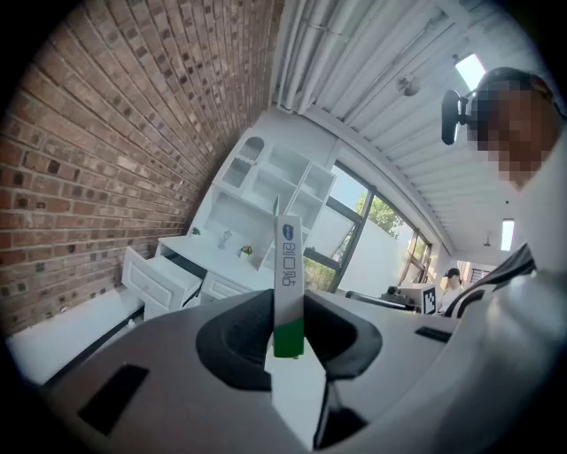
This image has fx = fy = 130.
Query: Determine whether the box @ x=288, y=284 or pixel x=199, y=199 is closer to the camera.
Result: The box @ x=288, y=284.
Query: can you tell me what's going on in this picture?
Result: a gripper with black fingers is holding up a slim white and green carton in a room with a brick wall, white cabinets and big windows, with a person wearing headgear off to the right.
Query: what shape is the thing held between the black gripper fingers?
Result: it's a long, narrow rectangular box.
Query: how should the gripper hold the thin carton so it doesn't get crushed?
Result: gently, with a light squeeze
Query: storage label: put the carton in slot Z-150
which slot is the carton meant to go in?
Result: slot Z-150
